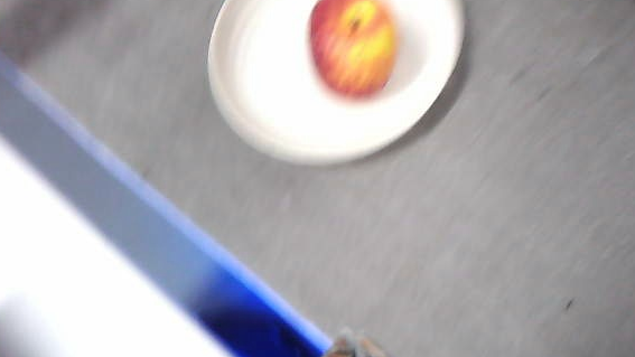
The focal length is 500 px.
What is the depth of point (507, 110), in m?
0.405
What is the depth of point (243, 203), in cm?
40.8
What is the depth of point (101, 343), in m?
0.384
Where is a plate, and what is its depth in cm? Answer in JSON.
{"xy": [272, 97], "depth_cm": 42.6}
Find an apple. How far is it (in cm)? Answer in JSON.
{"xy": [354, 39], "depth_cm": 35.7}
